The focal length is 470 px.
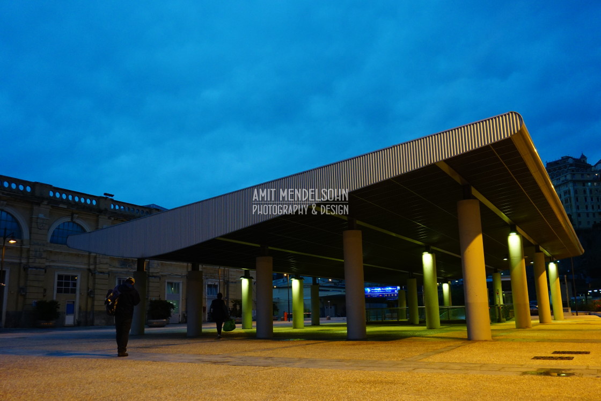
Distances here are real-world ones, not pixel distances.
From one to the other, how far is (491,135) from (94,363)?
11.2m

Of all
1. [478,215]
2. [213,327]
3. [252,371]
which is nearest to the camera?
[252,371]

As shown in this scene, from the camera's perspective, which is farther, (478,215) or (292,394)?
(478,215)

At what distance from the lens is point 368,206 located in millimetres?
18047

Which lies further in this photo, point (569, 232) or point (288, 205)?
point (569, 232)

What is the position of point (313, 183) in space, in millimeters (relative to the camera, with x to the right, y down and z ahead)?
(453, -591, 16234)

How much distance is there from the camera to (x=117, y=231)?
22719mm

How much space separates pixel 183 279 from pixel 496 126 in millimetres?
45046

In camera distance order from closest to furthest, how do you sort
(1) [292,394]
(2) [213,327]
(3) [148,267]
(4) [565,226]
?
(1) [292,394]
(4) [565,226]
(2) [213,327]
(3) [148,267]

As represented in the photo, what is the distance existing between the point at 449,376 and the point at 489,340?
8.88 m

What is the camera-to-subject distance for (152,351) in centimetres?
1355

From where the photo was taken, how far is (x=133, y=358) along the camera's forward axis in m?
11.5

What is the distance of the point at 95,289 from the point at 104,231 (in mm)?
22816

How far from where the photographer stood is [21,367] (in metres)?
9.84

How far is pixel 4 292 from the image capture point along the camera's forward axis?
3638 centimetres

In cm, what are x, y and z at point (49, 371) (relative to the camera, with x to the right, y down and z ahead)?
(-485, 331, 912)

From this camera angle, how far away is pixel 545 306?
31.4m

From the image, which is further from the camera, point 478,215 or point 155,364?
point 478,215

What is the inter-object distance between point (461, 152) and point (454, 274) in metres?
37.8

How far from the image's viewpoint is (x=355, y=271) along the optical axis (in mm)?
18359

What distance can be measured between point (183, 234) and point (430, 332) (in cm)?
1260

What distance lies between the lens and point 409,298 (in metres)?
40.2

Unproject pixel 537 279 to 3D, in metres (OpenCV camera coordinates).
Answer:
(16.12, 5.40, 32.09)
